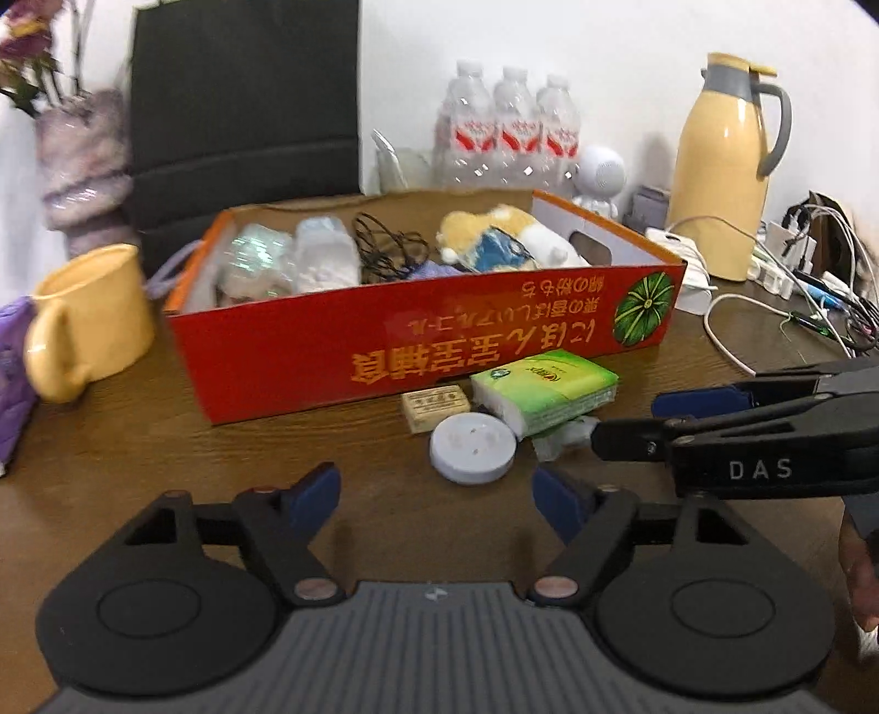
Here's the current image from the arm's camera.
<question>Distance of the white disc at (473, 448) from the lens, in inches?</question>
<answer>7.5 inches.</answer>
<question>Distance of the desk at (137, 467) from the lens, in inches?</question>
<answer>6.8 inches.</answer>
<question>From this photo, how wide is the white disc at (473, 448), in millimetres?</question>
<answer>41 millimetres.</answer>
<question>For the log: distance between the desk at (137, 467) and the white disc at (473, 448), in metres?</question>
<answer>0.180 metres.</answer>
